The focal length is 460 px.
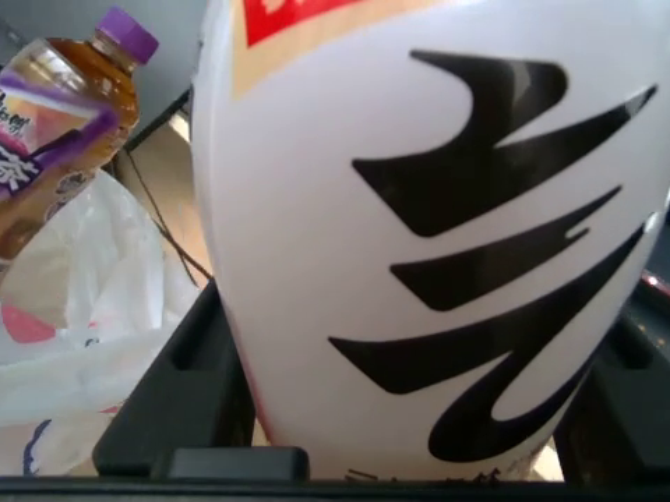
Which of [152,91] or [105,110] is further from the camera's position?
[152,91]

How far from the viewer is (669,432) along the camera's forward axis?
6.4 cm

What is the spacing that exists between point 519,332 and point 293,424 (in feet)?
0.131

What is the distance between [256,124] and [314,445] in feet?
0.175

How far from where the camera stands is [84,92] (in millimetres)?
250

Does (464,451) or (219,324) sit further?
(219,324)

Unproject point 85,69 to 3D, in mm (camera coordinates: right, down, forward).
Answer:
(-135, -99, 254)

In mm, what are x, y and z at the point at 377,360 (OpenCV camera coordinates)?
(6, 15, 63)

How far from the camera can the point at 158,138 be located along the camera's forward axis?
653mm

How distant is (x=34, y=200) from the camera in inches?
10.27

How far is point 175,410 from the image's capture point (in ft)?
0.242

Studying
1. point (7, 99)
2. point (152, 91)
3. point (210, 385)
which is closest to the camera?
point (210, 385)

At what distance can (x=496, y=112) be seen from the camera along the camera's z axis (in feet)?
0.157

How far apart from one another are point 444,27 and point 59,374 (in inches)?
8.53

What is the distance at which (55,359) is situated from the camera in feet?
0.655

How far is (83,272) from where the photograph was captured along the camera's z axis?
319mm

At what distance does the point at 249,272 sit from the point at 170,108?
635 mm

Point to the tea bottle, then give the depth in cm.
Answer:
[36,154], 24.8 cm
